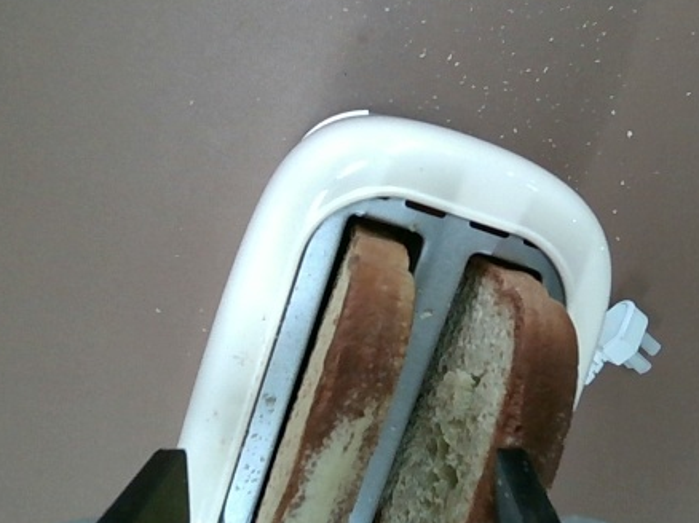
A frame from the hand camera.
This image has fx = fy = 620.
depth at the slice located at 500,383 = 157 millimeters
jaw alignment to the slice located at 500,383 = 41 millimeters to the right, 26 millimeters up
